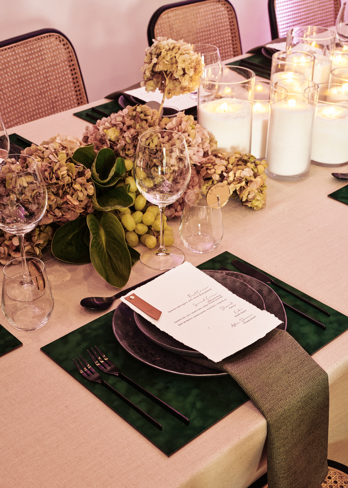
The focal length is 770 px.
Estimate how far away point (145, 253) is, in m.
1.392
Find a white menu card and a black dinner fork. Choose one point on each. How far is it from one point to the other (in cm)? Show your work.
White menu card: at (202, 312), depth: about 119.0 cm
Black dinner fork: at (117, 372), depth: about 110.8 cm
Gap in the image plane: about 14.9 cm
Depth gap = 119.0 - 110.8 = 8.2 cm
Distance = sqrt(gap in the image plane^2 + depth gap^2) = sqrt(14.9^2 + 8.2^2) = 17.0 cm
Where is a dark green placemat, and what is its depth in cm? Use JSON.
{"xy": [175, 386], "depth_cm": 109.3}
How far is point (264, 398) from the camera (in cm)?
106.6
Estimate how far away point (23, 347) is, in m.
1.178
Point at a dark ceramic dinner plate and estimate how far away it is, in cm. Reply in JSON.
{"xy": [169, 357], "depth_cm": 113.4}
